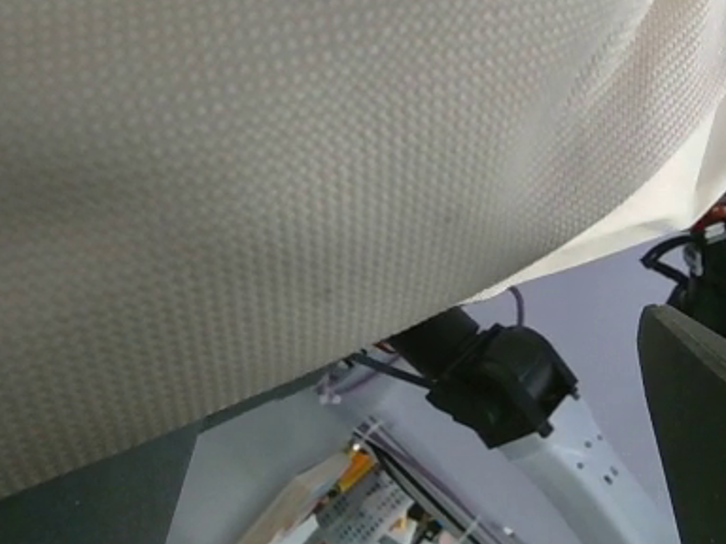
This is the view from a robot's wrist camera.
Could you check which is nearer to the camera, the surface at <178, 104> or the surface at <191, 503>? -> surface at <178, 104>
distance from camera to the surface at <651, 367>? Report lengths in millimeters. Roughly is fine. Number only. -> 134
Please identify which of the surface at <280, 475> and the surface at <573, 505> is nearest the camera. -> surface at <573, 505>
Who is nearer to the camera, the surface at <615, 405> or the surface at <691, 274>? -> surface at <691, 274>
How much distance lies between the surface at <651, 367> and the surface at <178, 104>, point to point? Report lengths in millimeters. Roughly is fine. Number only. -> 101
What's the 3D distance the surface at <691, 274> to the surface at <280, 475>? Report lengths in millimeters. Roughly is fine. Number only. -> 507
